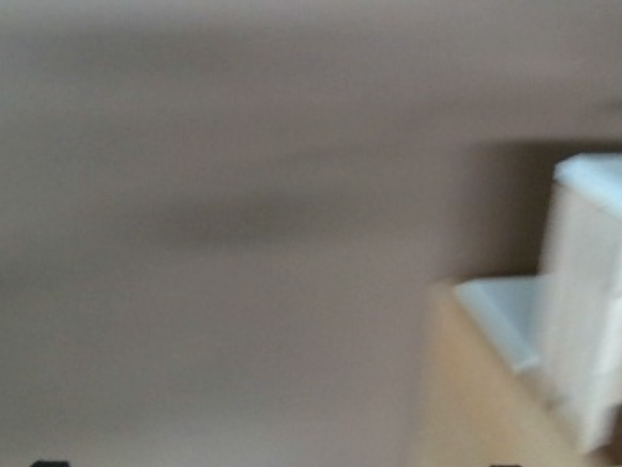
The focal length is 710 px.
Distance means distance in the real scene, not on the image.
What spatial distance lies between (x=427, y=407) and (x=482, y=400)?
0.097m

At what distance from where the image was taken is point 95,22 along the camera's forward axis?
15.42 inches

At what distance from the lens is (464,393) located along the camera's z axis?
1.538 ft

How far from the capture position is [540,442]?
372mm

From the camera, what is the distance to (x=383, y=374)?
540 millimetres

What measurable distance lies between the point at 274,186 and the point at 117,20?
0.452 ft

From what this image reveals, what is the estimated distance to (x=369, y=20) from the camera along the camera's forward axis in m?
0.422

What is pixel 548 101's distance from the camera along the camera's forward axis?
0.470 meters

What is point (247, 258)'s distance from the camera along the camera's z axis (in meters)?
0.474

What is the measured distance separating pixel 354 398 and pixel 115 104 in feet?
0.923

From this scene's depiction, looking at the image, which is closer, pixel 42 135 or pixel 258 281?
pixel 42 135

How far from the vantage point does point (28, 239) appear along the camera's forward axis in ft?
1.437

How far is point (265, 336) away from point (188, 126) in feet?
0.532

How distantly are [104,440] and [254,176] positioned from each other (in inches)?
8.88

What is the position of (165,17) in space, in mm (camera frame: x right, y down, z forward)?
(-82, -122, 398)

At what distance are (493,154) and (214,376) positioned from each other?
0.821ft

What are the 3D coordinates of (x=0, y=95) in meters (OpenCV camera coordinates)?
(-0.174, -0.078, 0.398)

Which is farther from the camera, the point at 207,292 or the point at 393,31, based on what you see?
the point at 207,292

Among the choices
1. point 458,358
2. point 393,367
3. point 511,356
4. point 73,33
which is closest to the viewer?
point 73,33

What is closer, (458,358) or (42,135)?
(42,135)

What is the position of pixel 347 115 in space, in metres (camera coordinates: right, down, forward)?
(0.023, -0.074, 0.445)

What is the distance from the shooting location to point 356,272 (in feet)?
1.629

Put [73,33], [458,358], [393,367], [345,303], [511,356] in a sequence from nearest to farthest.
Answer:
[73,33] < [511,356] < [458,358] < [345,303] < [393,367]
